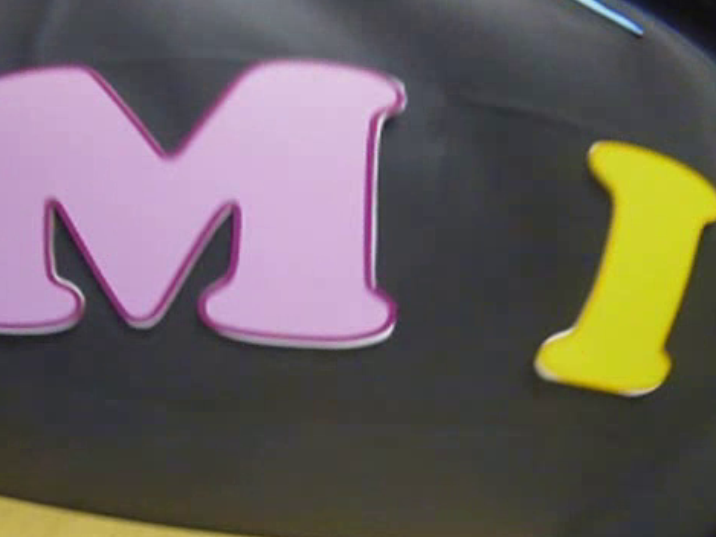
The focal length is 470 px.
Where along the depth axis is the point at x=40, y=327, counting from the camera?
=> About 32.3 centimeters.
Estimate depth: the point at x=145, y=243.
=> About 33.5 centimeters.
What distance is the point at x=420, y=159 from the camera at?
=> About 36.9 centimeters.
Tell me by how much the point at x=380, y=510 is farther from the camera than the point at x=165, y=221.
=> About 13.7 centimeters.
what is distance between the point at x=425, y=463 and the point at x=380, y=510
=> About 9.3 centimeters.
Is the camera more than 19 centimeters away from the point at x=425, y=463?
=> Yes.
